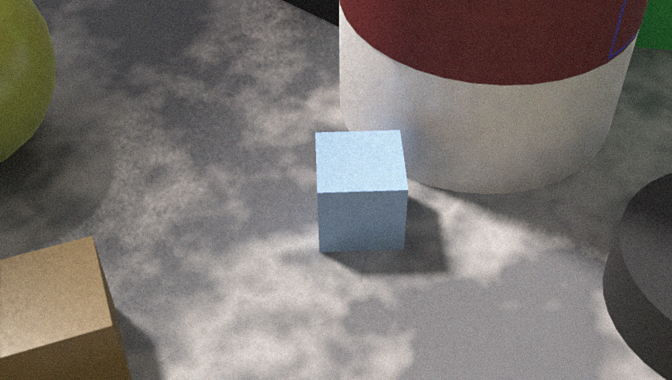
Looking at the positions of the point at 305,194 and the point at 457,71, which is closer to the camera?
the point at 457,71

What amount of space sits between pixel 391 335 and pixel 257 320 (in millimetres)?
34

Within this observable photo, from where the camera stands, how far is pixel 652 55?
0.959 ft

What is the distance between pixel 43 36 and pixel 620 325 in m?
0.174

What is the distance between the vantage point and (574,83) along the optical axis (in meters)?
0.221

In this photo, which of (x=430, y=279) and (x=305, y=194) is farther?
(x=305, y=194)

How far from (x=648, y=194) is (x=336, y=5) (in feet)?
0.435

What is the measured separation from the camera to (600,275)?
0.732 ft

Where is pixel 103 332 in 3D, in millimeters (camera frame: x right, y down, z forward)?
(-50, 31, 180)

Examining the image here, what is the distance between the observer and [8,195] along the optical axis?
0.805 ft

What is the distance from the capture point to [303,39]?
300 mm

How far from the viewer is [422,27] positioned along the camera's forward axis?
21.1 cm

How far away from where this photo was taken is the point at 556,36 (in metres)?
0.207

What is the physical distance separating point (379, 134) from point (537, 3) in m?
0.055

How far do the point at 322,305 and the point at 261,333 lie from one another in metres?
0.017

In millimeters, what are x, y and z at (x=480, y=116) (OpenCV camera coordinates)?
(39, -20, 225)

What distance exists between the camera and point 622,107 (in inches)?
10.72

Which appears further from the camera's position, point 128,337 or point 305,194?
point 305,194

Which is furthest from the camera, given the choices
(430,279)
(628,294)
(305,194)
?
(305,194)

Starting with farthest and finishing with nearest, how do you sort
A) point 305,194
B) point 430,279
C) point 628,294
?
point 305,194 > point 430,279 > point 628,294

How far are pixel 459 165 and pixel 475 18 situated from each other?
0.049 m

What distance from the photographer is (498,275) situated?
0.223 metres

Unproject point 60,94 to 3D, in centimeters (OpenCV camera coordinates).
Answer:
(-9.2, -3.2, 27.9)
